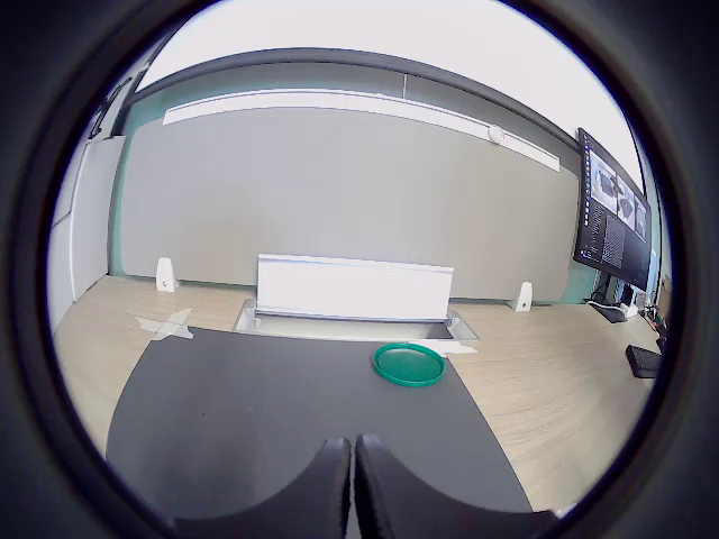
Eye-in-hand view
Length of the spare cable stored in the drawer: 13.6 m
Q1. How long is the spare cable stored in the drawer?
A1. The spare cable stored in the drawer is 13.6 m long.

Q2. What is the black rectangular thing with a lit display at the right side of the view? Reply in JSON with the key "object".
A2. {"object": "computer monitor"}

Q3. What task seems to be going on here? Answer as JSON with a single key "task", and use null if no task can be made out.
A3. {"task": null}

Q4. Point [211, 185] and point [340, 93]: distance, in cm? Roughly is fine. Return JSON.
A4. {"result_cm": 25}

Q5. What depth does the camera see the green lid @ [410, 364] at, in cm? Roughly is fine. Return JSON.
A5. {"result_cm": 37}

Q6. Estimate the distance between the camera and point [586, 358]. Report lengths in cm. Roughly is fine. Return JSON.
A6. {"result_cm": 38}

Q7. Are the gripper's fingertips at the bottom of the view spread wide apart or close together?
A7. The gripper's fingertips are close together, nearly shut.

